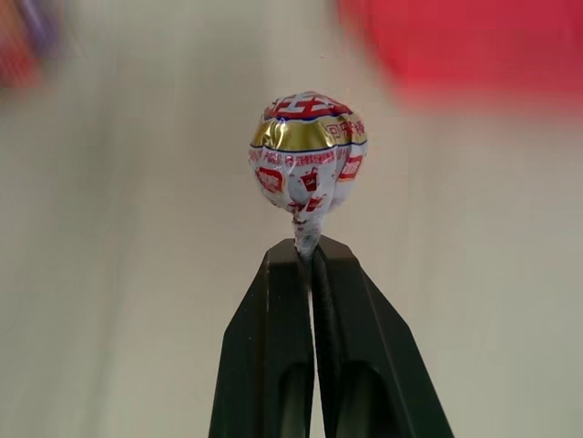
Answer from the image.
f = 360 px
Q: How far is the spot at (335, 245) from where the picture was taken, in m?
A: Roughly 0.087 m from the viewpoint.
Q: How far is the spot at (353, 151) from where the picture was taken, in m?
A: Roughly 0.081 m from the viewpoint.
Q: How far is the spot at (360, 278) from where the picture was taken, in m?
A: Roughly 0.075 m from the viewpoint.
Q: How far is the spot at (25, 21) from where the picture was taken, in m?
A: Roughly 0.198 m from the viewpoint.
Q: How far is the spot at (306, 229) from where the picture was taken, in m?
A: Roughly 0.083 m from the viewpoint.
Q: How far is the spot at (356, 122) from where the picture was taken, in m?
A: Roughly 0.085 m from the viewpoint.
